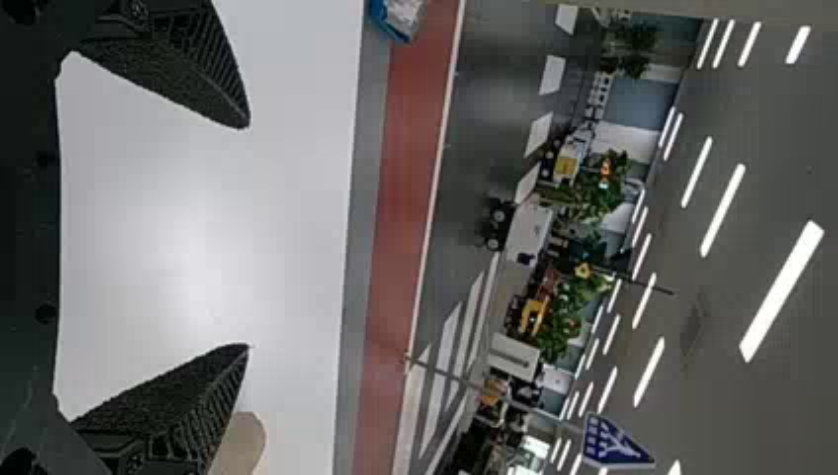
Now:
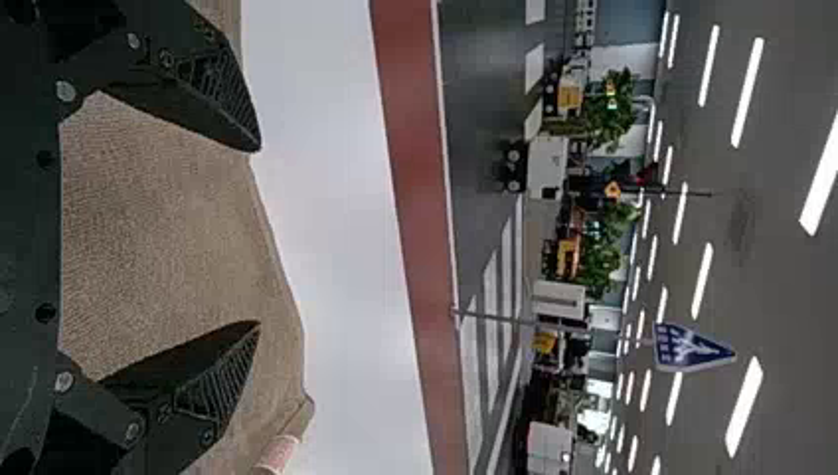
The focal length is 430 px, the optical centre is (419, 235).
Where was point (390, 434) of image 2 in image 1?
out of view
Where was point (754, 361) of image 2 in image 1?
[676, 464]
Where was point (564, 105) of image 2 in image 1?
[559, 173]
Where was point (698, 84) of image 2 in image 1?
[684, 185]
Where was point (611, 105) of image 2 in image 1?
[603, 185]
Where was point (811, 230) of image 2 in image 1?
[747, 357]
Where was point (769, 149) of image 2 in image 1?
[730, 269]
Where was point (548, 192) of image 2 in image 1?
[523, 258]
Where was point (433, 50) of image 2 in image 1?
[442, 116]
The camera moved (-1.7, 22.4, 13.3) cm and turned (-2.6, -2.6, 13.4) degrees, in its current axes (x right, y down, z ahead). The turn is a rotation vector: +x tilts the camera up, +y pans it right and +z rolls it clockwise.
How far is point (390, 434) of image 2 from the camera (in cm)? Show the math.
Same point in image 1: out of view, so can't triangulate
Depth ~ 58.3 cm
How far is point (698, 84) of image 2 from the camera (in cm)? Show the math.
Same point in image 1: (684, 185)
Lens distortion: small
Without the rotation = (684, 185) rotated by (2.6, 2.6, -13.4) degrees = (692, 99)
Disparity in y = 99 - 84 = 15 px
Pixels from centre = 99 - 235 = -136 px
Depth = (focal length * move down - pixels from centre * move ahead) / disparity = (430 * 22.4 - (-136) * 13.3) / 15 = (9632 - (-1808.8)) / 15 = 11440.8 / 15 = 762.7 cm
